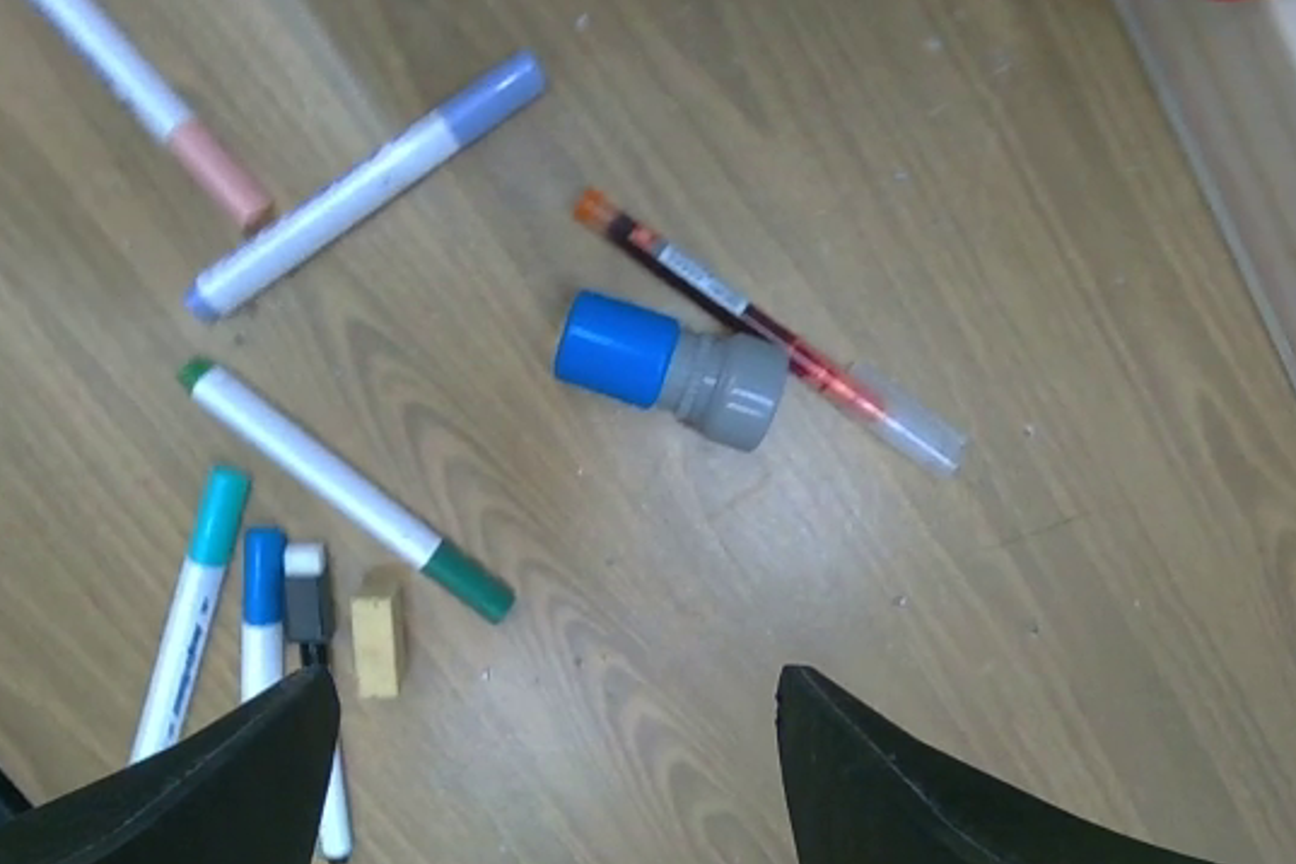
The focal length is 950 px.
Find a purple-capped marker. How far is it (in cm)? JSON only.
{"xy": [517, 80], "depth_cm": 26.6}
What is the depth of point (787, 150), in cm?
28.2
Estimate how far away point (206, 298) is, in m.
0.276
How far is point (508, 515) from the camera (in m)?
0.305
